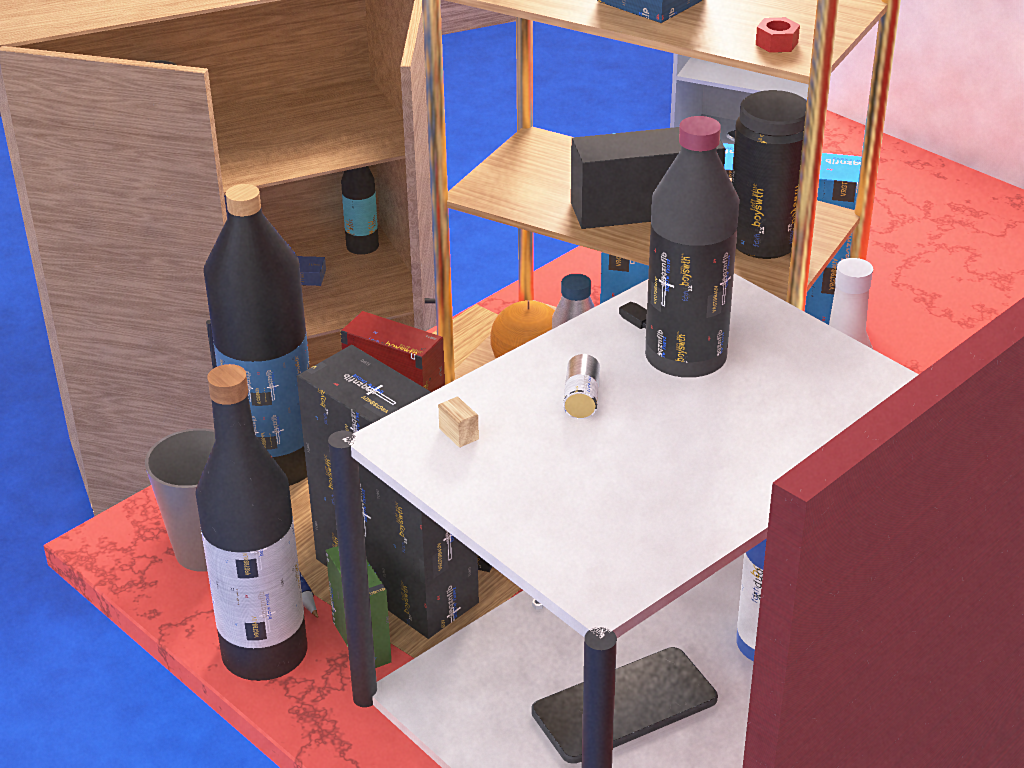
### Is distance camera to the battery @ column 581, row 386 smaller than 80 centimetres? Reply YES or NO.
NO.

### From the camera, how far is the bottle @ column 692, row 257? I need it in centimetres. Just the number.
129

### Determine whether pixel column 270, row 413 is positioned at a distance of less than 400 centimetres from the camera. Reply YES or NO.
YES.

### Would you say the jar @ column 767, row 171 lies more than 320 centimetres from where the camera is? Reply YES or NO.
NO.

### Guess how far the phone @ column 638, row 703 is from the lens. I need it in centimetres. Just the number.
143

### what is distance of pixel column 295, row 455 to the camera
I need it in centimetres. Just the number.
168

### Give me the range from the camera to pixel column 630, row 667. I need it in centimetres. Just the number.
147

### what's the real distance the jar @ column 767, row 171 to the bottle @ column 692, row 257
I need it in centimetres. Just the number.
28

